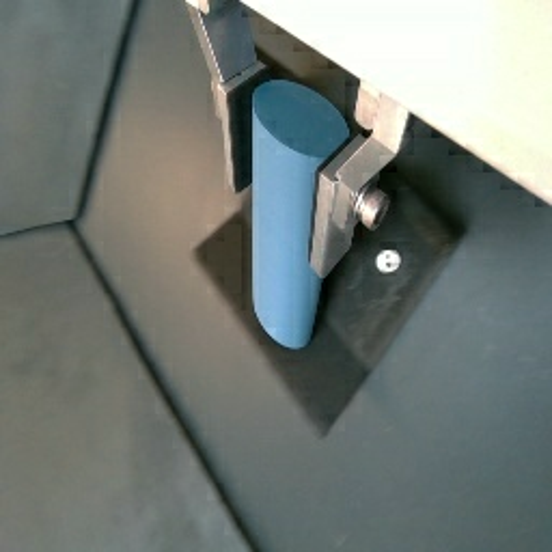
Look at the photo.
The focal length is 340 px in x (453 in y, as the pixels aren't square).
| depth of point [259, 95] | 0.128 m. |
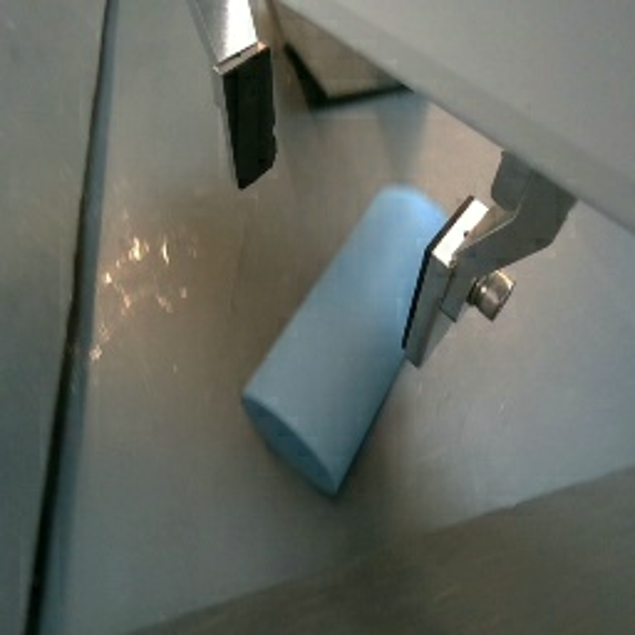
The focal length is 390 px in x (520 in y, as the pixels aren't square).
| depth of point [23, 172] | 0.185 m. |
